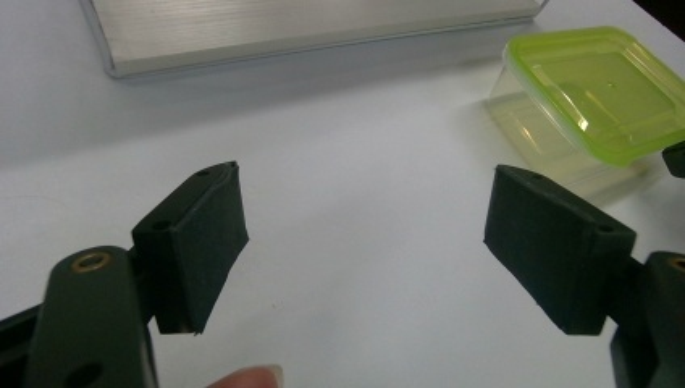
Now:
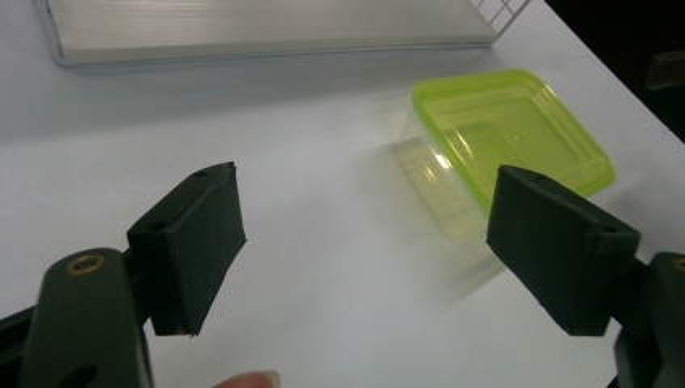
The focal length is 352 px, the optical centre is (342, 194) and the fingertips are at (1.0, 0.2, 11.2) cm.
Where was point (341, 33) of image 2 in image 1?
[373, 21]
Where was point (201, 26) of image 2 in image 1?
[236, 28]
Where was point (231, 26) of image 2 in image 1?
[264, 25]
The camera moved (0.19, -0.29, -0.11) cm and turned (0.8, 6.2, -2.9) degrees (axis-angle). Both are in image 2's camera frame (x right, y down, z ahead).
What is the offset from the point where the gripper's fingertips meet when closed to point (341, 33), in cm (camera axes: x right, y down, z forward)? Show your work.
In image 1: (373, 21)
Lens distortion: small
Without the rotation = (373, 21) rotated by (-0.8, -6.2, 2.9) degrees = (343, 29)
Disparity in y = 29 - 33 = -4 px, too small to triangulate
Depth by eye ≈ 27.8 cm
Right of the camera = (x - centre x) · depth / focal length = (341 - 342) · 27.8 / 352 = -0.1 cm
Down from the camera = (y - centre y) · depth / focal length = (33 - 194) · 27.8 / 352 = -12.7 cm
From the fingertips = (right, down, depth) - fingertips = (-0.1, -12.7, 27.8) - (1.0, 0.2, 11.2) = (-1.1, -12.9, 16.6) cm
Is that point where the fingertips would close? no
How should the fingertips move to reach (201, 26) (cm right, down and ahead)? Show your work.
In image 1: (236, 28)
Lens distortion: small
Without the rotation = (236, 28) rotated by (-0.8, -6.2, 2.9) degrees = (203, 21)
Disparity in y = 21 - 26 = -5 px, too small to triangulate
Depth by eye ≈ 22.6 cm
Right of the camera ≈ -9.2 cm
Down from the camera ≈ -10.9 cm
From the fingertips = (right, down, depth) - fingertips = (-9.2, -10.9, 22.6) - (1.0, 0.2, 11.2) = (-10.2, -11.1, 11.4) cm
Is that point where the fingertips would close? no
